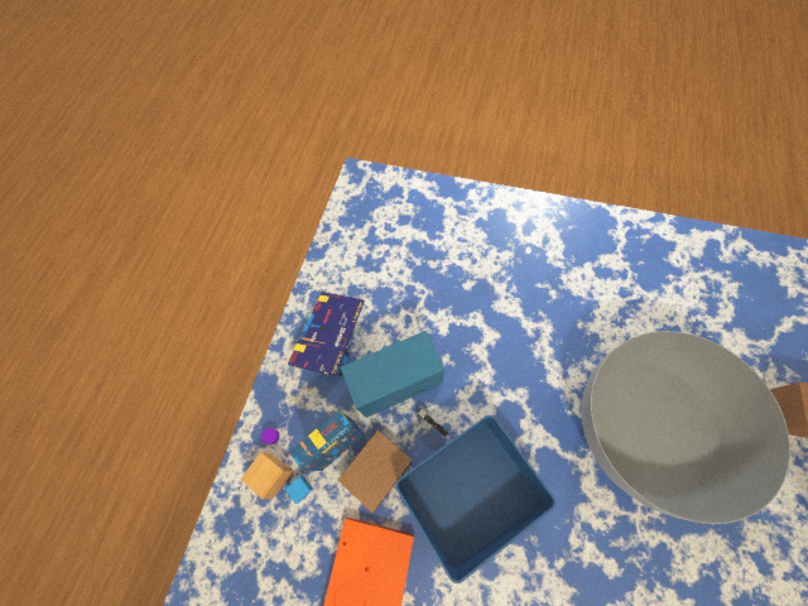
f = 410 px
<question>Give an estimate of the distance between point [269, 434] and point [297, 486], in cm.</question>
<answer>8.0</answer>
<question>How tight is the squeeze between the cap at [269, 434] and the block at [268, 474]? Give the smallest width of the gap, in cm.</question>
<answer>1.2</answer>
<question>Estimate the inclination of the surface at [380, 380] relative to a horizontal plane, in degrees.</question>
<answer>0</answer>
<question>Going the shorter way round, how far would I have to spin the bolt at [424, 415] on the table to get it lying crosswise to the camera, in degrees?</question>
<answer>41</answer>
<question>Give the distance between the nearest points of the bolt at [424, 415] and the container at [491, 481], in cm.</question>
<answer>1.0</answer>
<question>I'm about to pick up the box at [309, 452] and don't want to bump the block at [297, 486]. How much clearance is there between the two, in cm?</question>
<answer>2.3</answer>
